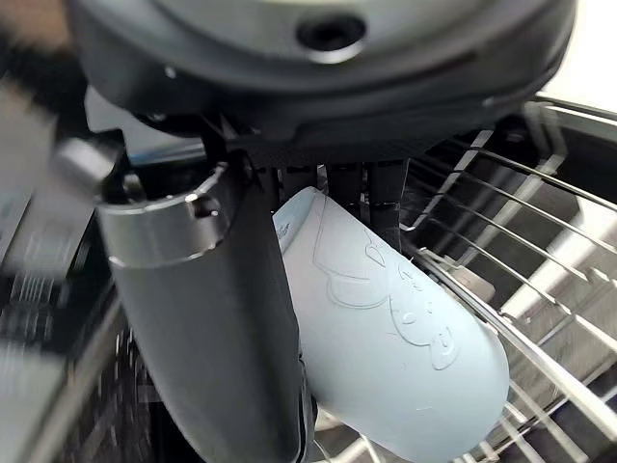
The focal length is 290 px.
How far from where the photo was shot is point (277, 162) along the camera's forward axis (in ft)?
0.297

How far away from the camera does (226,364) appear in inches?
2.43

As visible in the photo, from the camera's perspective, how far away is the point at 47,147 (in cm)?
12.3

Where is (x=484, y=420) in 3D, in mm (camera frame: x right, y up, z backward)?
(67, -67, -110)

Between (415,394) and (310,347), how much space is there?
0.043 m

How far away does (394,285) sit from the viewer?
103 millimetres

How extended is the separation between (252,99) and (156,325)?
4.5cm

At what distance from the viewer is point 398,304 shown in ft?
0.336

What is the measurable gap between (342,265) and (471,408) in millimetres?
74

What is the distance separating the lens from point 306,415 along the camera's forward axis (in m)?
0.089

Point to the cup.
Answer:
(386, 329)

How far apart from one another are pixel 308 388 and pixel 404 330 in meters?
0.038

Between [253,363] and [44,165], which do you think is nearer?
[253,363]

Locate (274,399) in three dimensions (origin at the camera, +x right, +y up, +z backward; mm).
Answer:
(-8, -39, -72)

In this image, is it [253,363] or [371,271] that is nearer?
[253,363]

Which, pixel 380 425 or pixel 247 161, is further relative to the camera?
pixel 380 425

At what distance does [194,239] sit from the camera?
0.051 m

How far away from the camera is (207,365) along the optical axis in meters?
0.061
